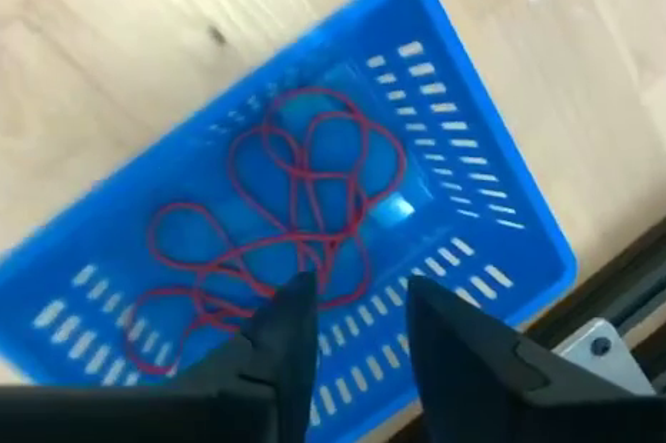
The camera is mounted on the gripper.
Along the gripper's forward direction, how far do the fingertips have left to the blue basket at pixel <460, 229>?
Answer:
3.3 in
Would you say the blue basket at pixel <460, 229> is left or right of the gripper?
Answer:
Right
